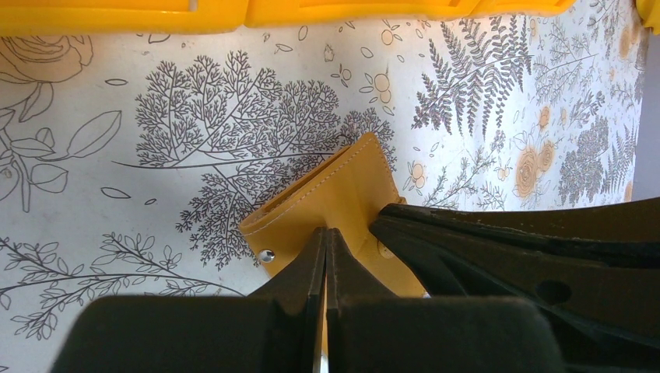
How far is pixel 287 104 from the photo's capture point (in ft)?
0.486

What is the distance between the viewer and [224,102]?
0.431 ft

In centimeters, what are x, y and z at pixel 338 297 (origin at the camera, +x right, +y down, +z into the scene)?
(0.2, 2.4, 7.4)

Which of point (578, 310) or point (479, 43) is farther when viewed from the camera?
point (479, 43)

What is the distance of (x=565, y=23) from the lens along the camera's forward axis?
30.6cm

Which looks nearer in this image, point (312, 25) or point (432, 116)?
point (312, 25)

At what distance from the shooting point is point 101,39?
0.106 meters

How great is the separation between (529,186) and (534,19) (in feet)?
0.462

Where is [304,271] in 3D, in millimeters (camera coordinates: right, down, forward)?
(-7, 22, 92)

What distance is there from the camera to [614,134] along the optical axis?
0.439m

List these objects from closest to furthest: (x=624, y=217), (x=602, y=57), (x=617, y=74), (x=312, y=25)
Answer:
(x=624, y=217), (x=312, y=25), (x=602, y=57), (x=617, y=74)

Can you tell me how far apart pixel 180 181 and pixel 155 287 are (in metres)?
0.041

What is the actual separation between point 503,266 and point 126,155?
0.136m

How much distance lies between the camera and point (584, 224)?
113 mm

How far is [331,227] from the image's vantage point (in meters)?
0.152

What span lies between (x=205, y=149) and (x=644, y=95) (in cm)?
64.9

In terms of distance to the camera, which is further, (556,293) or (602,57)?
(602,57)

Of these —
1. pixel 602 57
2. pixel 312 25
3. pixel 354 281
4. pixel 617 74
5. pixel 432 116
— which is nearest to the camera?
pixel 354 281

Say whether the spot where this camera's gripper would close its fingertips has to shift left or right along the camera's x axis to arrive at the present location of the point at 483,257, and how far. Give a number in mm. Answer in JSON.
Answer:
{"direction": "right", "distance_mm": 58}

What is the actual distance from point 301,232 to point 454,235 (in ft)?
0.206

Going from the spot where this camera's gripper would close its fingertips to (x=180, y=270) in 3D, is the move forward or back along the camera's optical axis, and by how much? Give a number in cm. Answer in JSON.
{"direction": "back", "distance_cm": 2.0}

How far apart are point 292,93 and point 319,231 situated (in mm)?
62

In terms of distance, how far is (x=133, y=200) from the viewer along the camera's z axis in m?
0.117

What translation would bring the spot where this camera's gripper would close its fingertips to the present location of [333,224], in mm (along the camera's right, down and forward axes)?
(3, -3, 3)

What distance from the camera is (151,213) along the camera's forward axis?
0.121 meters

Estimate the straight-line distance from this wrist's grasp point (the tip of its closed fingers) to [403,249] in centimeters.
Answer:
3.6

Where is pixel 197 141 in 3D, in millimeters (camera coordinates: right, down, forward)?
(-51, -18, 127)
